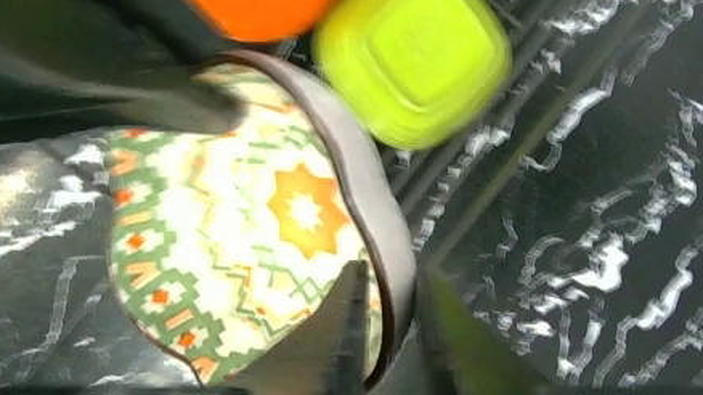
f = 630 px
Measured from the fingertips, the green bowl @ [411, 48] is 20.9 centimeters away.
